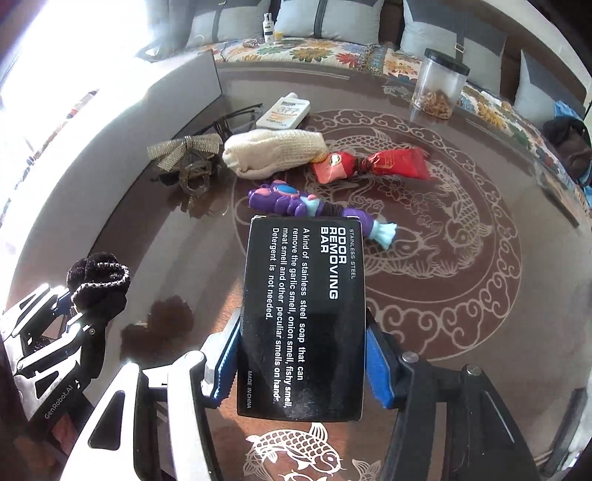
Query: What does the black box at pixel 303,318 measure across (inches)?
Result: 2.1 inches
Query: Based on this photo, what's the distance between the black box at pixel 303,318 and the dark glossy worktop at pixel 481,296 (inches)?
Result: 7.6 inches
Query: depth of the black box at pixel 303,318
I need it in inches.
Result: 3.7 inches
